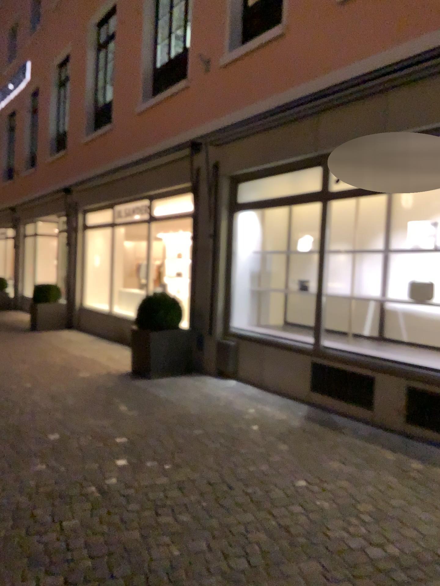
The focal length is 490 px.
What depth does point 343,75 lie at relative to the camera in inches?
173

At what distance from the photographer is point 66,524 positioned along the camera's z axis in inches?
102

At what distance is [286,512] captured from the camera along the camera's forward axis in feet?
8.96

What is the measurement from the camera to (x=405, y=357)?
4.29 meters

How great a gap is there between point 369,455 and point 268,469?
31.3 inches

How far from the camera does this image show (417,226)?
4.55 meters

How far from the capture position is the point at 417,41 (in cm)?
383

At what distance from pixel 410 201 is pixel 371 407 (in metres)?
1.89

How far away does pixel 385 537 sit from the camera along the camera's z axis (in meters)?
2.48

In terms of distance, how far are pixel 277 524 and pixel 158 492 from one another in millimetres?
766

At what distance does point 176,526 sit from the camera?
2.58m

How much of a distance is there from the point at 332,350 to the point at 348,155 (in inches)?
72.7

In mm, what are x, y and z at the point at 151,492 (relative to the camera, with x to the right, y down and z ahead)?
(-408, 1237, 2971)

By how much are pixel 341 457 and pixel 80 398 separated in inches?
105

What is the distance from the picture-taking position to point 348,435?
4016 mm

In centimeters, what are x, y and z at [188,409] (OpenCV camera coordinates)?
(-29, 114, 459)

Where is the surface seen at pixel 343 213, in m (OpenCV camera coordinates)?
(1.25, -0.74, 4.97)

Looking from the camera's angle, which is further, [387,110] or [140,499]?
[387,110]

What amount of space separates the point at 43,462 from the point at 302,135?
374 centimetres
